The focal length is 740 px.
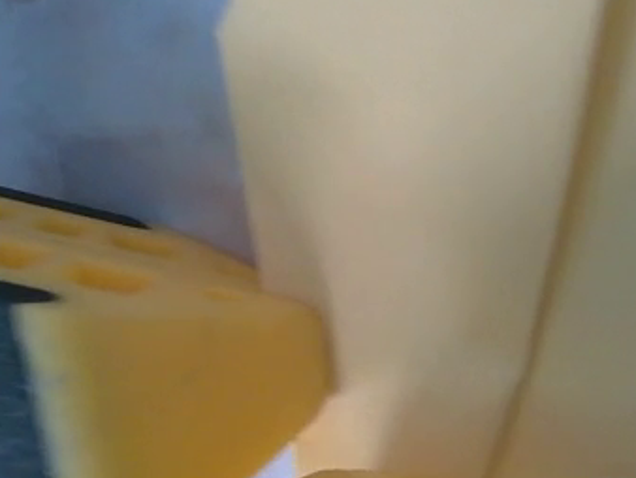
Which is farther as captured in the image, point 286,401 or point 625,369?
point 286,401

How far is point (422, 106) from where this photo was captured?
0.089 metres

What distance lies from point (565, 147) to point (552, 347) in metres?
0.023

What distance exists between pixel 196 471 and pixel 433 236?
0.129 ft

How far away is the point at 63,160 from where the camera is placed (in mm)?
139

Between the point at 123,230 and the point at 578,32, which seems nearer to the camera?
the point at 578,32

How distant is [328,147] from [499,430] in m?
0.042

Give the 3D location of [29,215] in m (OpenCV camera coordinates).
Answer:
(-0.042, -0.003, 0.109)

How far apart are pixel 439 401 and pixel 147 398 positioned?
37 mm

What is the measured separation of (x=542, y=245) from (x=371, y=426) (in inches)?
1.48

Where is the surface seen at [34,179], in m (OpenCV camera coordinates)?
(-0.055, -0.012, 0.146)

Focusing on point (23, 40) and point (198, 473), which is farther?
point (23, 40)

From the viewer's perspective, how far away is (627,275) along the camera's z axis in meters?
0.077

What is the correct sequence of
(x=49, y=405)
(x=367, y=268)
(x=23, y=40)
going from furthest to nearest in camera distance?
(x=23, y=40)
(x=367, y=268)
(x=49, y=405)

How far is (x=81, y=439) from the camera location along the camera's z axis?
0.074 meters

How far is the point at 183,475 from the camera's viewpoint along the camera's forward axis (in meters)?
0.083

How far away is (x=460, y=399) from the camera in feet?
0.305

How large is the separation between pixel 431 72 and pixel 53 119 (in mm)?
81

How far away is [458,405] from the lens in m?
0.093

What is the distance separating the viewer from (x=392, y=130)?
9.2 cm

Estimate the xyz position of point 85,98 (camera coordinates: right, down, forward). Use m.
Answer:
(-0.041, -0.025, 0.131)

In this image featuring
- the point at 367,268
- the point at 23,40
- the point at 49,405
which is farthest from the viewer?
the point at 23,40

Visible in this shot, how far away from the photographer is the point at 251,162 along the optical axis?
0.108 m
